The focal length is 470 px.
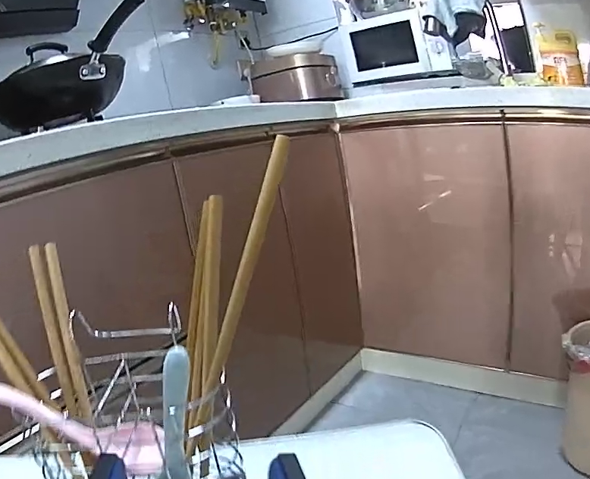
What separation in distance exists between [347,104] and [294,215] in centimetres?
36.0

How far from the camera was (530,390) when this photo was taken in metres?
1.077

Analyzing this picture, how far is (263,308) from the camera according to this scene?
3.105 feet

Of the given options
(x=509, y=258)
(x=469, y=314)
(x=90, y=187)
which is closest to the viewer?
(x=90, y=187)

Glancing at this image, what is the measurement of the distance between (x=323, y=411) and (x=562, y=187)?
83.1 centimetres

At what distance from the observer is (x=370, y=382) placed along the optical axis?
130.4 centimetres

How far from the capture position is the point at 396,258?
122.5 cm

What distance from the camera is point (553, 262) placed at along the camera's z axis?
98.4cm

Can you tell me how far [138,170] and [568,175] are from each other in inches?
35.07

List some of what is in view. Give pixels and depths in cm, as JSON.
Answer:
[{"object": "pink spoon", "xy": [42, 412], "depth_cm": 25.1}, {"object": "pale blue spoon", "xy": [176, 415], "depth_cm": 23.7}]

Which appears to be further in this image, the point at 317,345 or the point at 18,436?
the point at 317,345

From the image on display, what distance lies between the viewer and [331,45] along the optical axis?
168.2cm

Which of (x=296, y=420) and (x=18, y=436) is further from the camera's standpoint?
(x=296, y=420)

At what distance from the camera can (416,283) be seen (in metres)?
1.210

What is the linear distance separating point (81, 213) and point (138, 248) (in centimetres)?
11.4

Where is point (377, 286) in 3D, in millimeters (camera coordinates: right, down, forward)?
(230, 123, 1283)

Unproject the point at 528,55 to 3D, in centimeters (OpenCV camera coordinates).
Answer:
(83.5, -67.6, 140.1)

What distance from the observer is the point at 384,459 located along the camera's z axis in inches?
14.30
